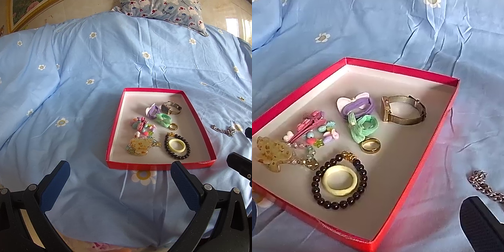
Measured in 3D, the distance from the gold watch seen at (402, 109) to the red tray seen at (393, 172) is 12.0 cm.
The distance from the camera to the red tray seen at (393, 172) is 25.1 cm.
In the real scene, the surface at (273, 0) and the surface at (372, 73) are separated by 60.0 cm, point to point.
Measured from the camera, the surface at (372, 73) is 42.5 cm away.
